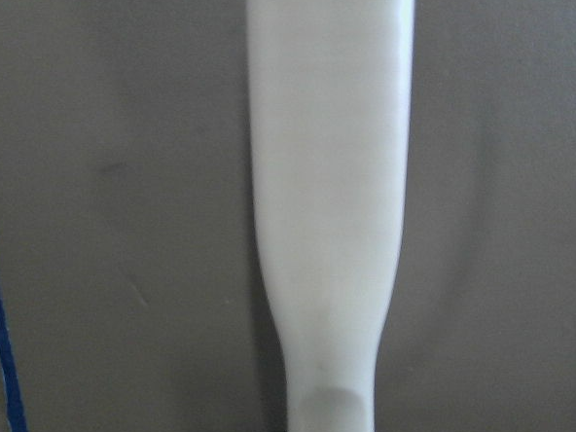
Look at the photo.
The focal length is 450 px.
Query: Say how far the point at (x=276, y=50) is from the point at (x=425, y=264).
(1) 11.8 in
(2) 6.0 in
(3) 3.0 in
Result: 2
Query: From where the camera sits, does the point at (x=426, y=427) lie nearer than the point at (x=408, y=119)?
(1) Yes
(2) No
Result: 2
Query: The point at (x=425, y=264) — depth?
(1) 2.6 in
(2) 9.7 in
(3) 5.0 in
(4) 1.3 in
Result: 2
Query: How far off is the point at (x=426, y=427) from the point at (x=408, y=119)?
(1) 13.6 in
(2) 7.1 in
(3) 3.7 in
Result: 2
Query: What's nearer the camera in this picture, the point at (x=146, y=77) or the point at (x=276, y=50)?
(1) the point at (x=276, y=50)
(2) the point at (x=146, y=77)
Result: 1
